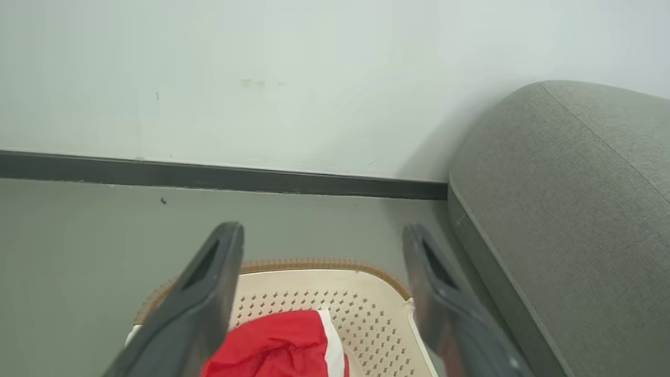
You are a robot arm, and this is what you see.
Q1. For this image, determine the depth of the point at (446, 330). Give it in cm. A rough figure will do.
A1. 8

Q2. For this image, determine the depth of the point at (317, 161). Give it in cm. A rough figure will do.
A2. 70

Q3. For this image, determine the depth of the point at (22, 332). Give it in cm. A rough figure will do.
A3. 42

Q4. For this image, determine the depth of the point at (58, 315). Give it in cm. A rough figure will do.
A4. 44

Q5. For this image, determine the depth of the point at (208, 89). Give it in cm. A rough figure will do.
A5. 56

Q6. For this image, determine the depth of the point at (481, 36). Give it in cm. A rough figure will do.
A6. 61

